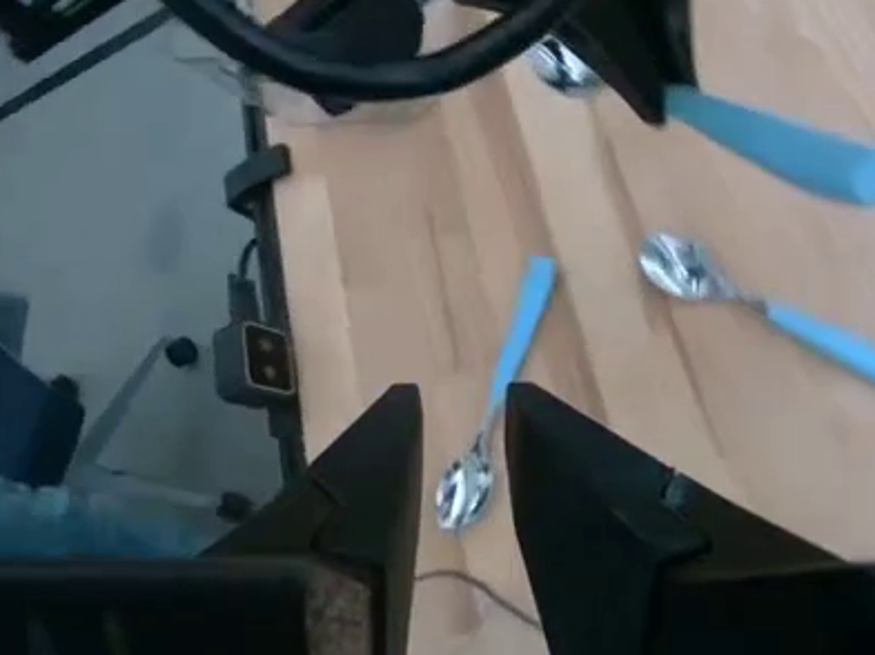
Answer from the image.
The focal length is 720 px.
[request] Give the up/down error between the gripper's forward axis and the light-blue plastic handle at 856,172, measured in the wrist camera view.
A. 23 mm down
B. 23 mm up
[reply] B
[request] how far forward along the gripper's axis is the silver-bowled spoon at 682,270 relative to the finger tips
A. 254 mm
B. 1172 mm
C. 546 mm
D. 118 mm
[reply] A
[request] hmm, the light-blue plastic handle at 856,172... left of my hand or right?
A. left
B. right
[reply] B
[request] How much more must the gripper move forward for its fingers to be level with the light-blue plastic handle at 856,172?
A. 69 mm
B. 33 mm
[reply] A
[request] The silver-bowled spoon at 682,270 left of the gripper?
A. Yes
B. No
[reply] B
